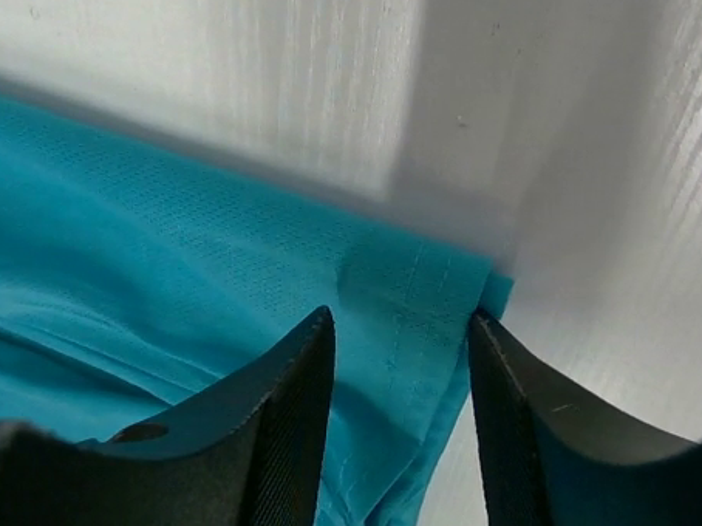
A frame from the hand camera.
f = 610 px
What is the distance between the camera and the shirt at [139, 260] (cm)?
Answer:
18.0 centimetres
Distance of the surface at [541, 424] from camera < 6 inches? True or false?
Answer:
True
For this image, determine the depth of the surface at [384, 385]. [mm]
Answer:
173 millimetres
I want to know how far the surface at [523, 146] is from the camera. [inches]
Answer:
5.2 inches
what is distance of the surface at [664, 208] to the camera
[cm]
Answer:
12.8 centimetres
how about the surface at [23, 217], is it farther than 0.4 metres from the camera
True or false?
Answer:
False
